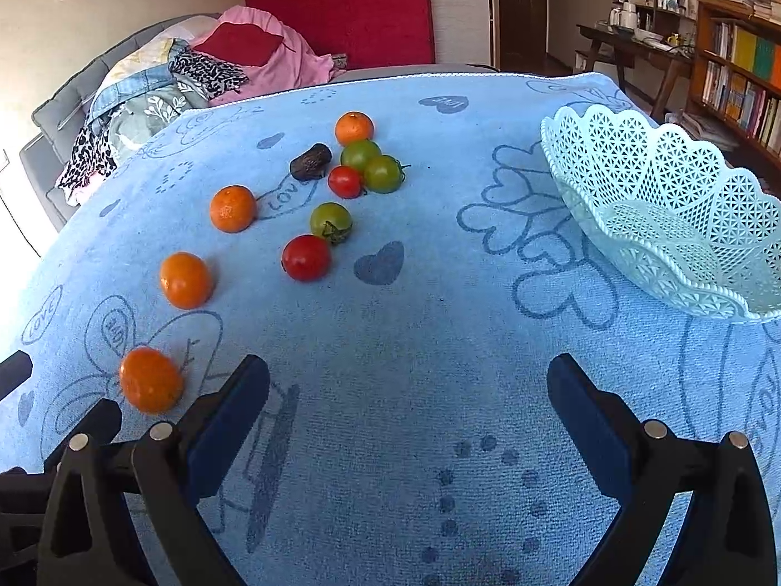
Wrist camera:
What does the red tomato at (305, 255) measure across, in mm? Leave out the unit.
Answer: 31
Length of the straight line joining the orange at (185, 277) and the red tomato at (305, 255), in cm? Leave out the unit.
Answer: 8.3
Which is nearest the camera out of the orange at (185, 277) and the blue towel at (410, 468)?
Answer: blue towel
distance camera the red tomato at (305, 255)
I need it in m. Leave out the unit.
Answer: 0.198
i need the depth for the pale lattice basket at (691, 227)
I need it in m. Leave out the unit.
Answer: 0.202
